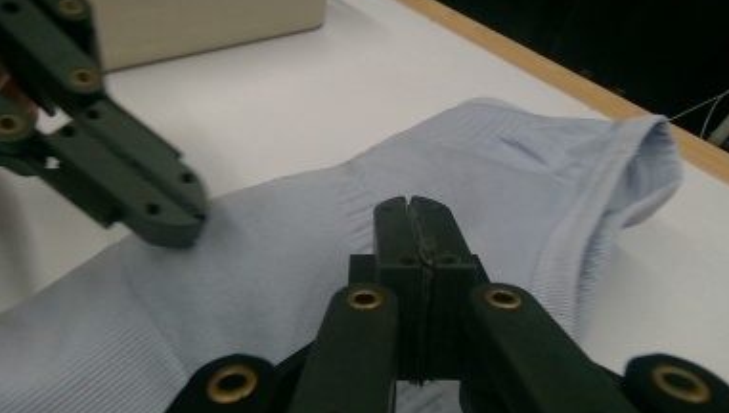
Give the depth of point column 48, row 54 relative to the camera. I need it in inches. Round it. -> 4
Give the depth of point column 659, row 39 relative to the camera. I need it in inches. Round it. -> 61
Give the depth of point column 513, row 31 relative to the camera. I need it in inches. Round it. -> 55
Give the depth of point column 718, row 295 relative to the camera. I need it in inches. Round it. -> 9
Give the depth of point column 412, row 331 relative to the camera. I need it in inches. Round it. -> 3
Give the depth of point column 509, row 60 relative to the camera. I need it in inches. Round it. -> 18
